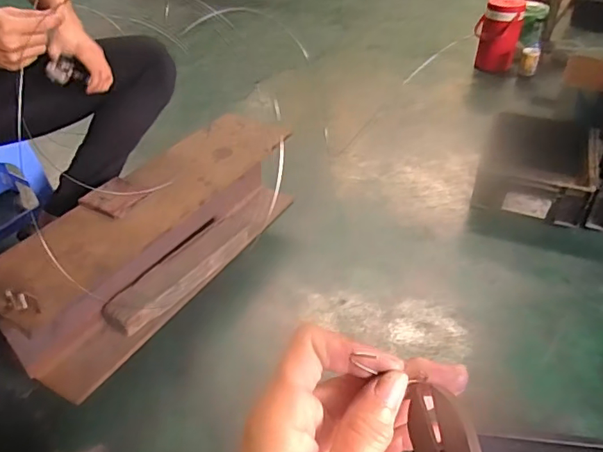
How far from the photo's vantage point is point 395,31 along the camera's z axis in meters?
2.388

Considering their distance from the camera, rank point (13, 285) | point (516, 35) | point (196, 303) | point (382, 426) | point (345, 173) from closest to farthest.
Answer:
point (382, 426), point (13, 285), point (196, 303), point (345, 173), point (516, 35)

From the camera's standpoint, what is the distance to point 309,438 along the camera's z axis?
0.199 meters

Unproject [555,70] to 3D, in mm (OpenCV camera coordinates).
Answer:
(953, -585, 1938)

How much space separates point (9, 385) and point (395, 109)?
141.7 cm

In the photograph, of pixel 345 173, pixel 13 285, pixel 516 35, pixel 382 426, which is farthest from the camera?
pixel 516 35

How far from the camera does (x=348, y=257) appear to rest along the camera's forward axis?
3.681 ft

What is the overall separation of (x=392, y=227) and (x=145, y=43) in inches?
27.01

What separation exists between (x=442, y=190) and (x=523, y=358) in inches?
20.16

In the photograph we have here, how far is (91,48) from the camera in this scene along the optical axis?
3.025ft

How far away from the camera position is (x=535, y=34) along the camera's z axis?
6.124ft

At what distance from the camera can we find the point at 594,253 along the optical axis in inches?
48.24

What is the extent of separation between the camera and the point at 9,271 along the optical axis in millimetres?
776

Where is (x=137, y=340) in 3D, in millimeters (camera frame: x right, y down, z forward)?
(-306, 215, 921)

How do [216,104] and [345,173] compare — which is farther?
[216,104]

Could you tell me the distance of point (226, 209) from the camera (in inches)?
47.87

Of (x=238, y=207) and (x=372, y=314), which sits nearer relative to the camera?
(x=372, y=314)

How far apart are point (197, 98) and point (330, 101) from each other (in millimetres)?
520

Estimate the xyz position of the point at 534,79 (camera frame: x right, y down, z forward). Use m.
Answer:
(0.873, -0.550, 1.928)

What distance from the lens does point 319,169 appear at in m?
1.438

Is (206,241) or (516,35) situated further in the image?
(516,35)

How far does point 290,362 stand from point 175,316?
0.806m

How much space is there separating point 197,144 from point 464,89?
1.185 metres
